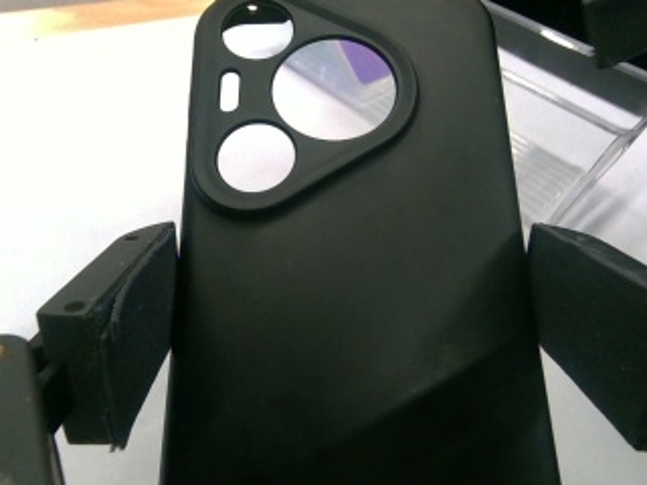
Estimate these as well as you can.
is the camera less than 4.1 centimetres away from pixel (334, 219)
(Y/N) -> N
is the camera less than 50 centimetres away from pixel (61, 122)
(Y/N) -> Y
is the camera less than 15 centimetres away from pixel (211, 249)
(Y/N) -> Y
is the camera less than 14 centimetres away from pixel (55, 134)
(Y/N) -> N
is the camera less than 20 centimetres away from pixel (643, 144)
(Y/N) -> N
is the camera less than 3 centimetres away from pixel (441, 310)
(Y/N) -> N
